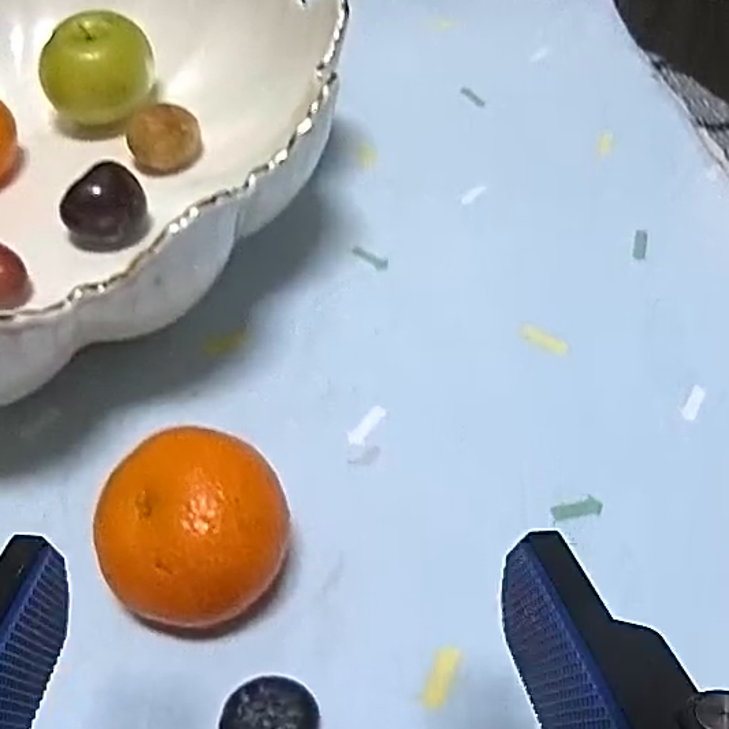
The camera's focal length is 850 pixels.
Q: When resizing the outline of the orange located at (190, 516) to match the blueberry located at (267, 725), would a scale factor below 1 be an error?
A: no
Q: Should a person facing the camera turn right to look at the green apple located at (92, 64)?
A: yes
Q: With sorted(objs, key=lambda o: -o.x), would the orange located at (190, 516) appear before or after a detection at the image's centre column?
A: after
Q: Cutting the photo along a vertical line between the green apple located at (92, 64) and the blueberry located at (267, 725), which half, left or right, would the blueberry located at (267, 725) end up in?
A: right
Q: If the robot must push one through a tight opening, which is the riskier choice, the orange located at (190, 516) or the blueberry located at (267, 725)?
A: the orange
